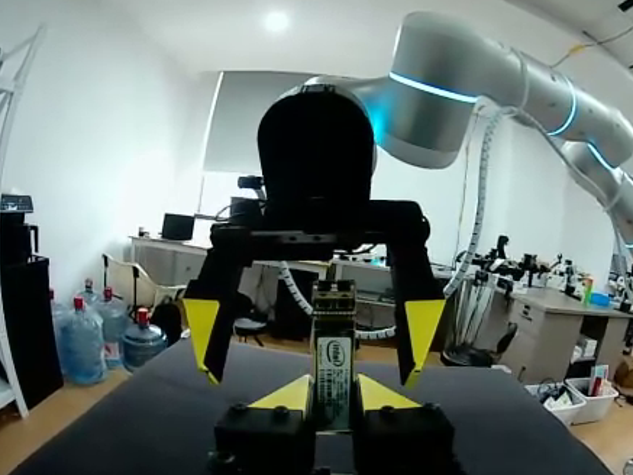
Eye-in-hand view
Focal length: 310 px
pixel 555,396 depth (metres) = 1.2
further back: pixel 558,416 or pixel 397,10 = pixel 397,10
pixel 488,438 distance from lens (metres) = 0.3
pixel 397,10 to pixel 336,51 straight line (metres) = 0.8
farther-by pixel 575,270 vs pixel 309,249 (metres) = 2.0
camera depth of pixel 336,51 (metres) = 2.4
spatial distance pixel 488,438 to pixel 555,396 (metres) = 1.7
